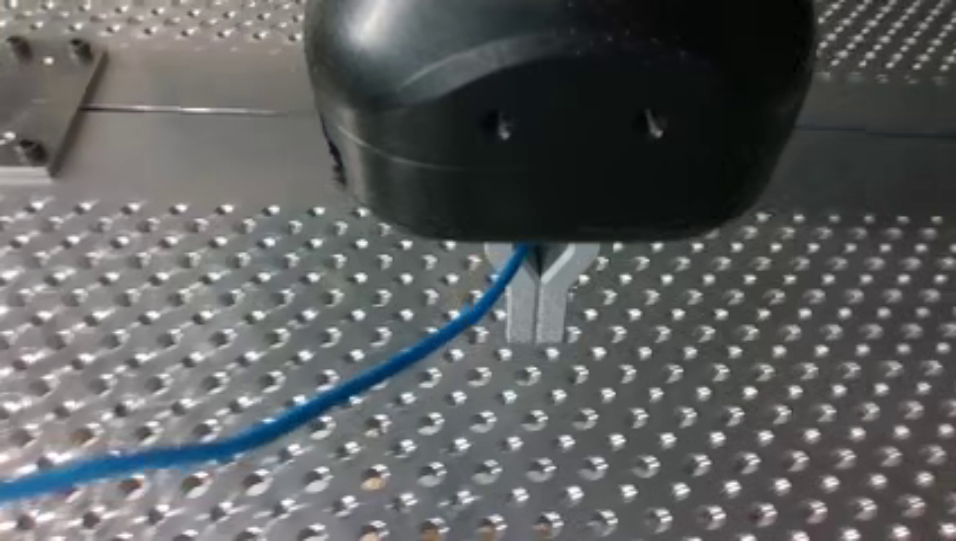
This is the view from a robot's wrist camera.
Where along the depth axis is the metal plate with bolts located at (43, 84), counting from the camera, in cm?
Maybe 34.4 centimeters.

